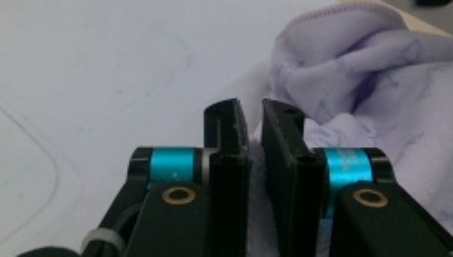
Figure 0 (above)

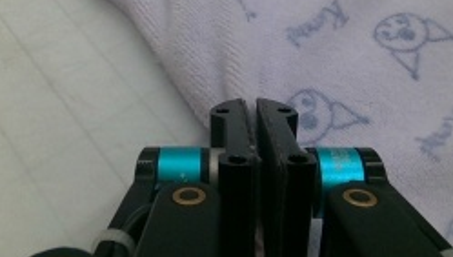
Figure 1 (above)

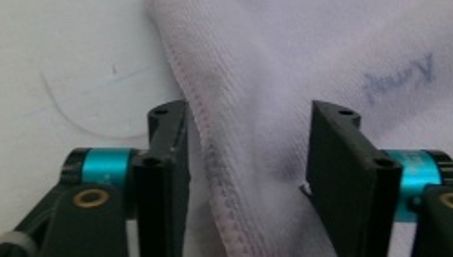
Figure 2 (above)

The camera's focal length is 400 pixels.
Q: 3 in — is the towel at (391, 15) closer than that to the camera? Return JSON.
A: {"estimate": false}
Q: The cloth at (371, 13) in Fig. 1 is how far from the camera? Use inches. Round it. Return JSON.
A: {"estimate_in": 6}
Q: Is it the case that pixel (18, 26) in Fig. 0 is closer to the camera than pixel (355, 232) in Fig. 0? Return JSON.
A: {"estimate": false}
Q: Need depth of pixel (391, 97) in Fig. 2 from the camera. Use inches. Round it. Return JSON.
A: {"estimate_in": 5}
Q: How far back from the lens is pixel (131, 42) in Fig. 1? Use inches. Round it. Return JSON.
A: {"estimate_in": 5}
